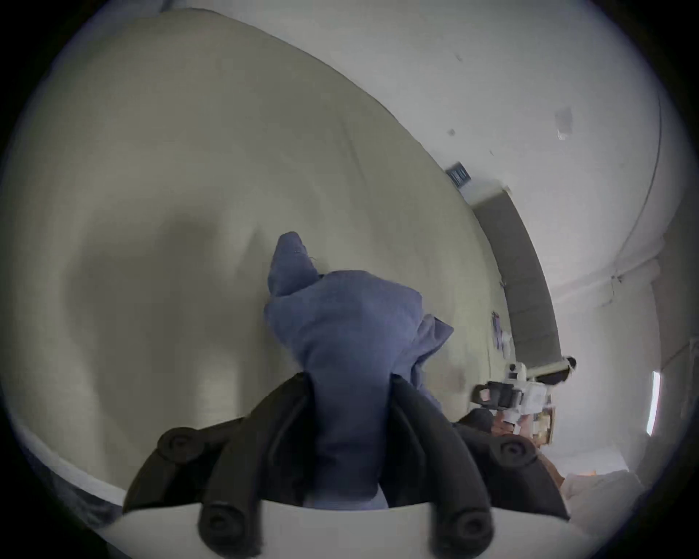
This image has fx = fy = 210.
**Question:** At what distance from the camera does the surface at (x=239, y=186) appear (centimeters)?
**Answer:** The depth is 15.6 cm.

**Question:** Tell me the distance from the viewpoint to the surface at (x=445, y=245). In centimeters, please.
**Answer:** That's 49.0 cm.

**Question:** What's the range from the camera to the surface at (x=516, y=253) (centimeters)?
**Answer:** Depth: 95.8 cm.

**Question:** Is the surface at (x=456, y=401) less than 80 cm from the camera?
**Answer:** yep

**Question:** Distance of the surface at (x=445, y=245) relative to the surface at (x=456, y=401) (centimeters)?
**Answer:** Straight line: 37.0 cm.

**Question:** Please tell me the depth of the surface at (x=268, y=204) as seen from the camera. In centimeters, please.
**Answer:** Roughly 17.3 cm.

